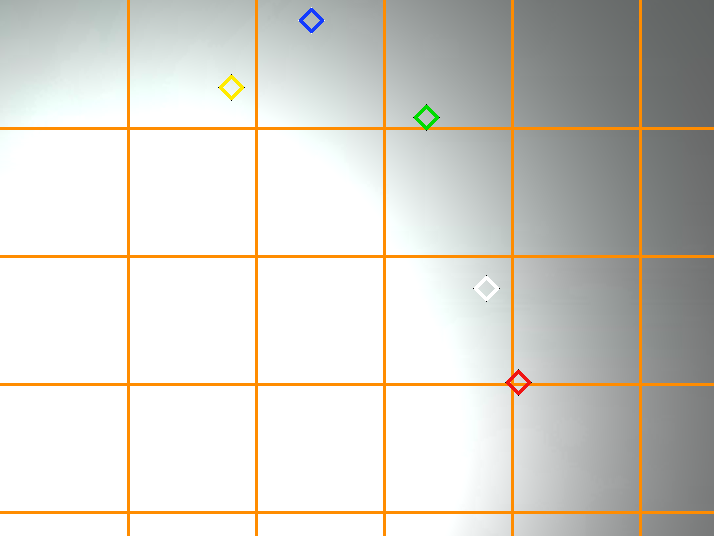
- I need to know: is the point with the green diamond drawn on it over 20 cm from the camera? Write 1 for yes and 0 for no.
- 1
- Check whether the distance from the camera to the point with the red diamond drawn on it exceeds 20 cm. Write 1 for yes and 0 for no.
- 1
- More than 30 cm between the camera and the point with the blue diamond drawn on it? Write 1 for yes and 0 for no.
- 1
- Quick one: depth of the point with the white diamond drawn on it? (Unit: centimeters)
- about 42.4 cm
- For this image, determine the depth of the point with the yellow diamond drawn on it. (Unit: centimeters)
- about 46.0 cm
